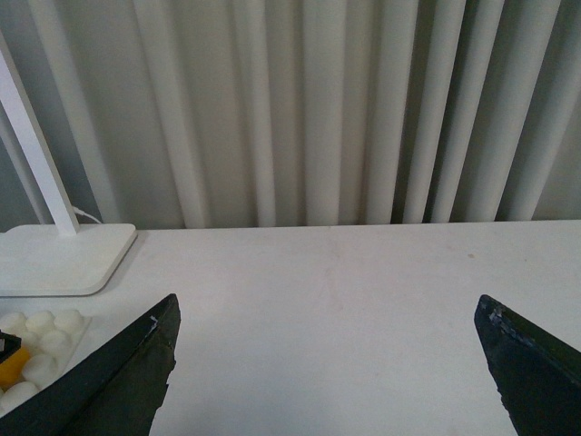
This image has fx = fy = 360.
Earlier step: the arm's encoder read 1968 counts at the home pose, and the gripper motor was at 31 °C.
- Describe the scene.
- A mostly bare white tabletop stands in front of a pleated grey curtain. At the left are a white stand with a slanted pole and, nearer the camera, a white bumpy item with something orange and black on it. Two dark gripper fingers reach in from the lower sides.
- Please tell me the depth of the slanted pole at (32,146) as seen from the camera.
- 18.7 inches
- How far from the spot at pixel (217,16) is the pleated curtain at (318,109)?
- 7.5 inches
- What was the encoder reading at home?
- 1968 counts
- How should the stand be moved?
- Hold it by its base and keep it level.
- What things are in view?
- There is a white table, a grey curtain, a white stand with a pole, a white bumpy item, an orange and black object, and two dark gripper fingers.
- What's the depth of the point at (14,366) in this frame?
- 13.6 inches
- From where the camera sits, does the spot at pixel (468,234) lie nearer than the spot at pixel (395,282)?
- no
